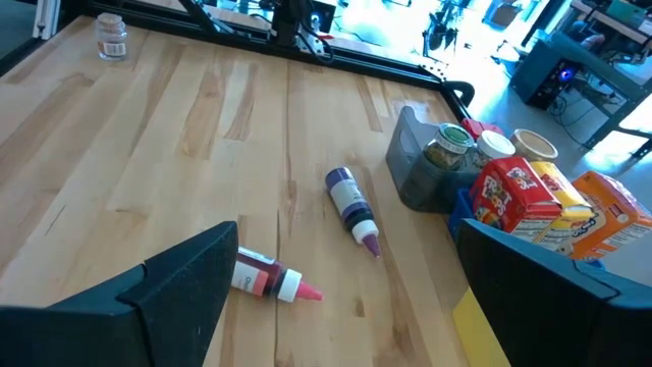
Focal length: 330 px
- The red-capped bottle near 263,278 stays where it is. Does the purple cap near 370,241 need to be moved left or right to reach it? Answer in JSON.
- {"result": "left"}
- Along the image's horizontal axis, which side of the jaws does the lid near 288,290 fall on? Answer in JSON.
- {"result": "left"}
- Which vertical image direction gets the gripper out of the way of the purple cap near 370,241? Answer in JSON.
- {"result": "up"}
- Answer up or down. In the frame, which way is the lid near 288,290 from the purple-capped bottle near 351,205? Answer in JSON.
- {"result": "down"}
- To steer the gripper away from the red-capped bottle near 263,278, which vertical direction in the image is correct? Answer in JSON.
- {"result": "up"}
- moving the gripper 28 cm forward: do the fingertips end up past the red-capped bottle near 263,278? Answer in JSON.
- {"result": true}
